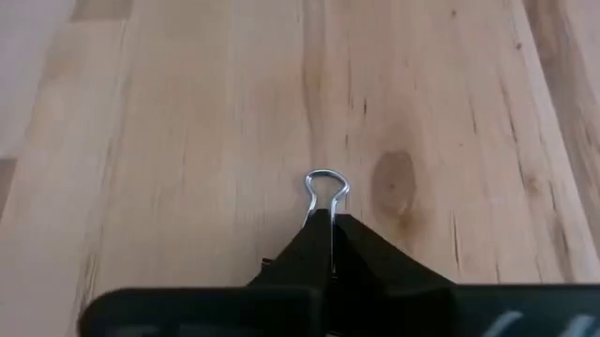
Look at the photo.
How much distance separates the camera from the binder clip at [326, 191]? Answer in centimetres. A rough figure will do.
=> 10 centimetres.
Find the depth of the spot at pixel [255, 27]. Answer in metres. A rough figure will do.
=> 0.12 metres.
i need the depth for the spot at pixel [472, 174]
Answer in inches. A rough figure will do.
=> 4 inches.
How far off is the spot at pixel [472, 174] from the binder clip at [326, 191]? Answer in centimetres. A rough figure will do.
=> 5 centimetres.
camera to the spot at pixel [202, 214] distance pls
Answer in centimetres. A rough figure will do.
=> 10 centimetres.
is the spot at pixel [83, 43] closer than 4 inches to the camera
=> No.
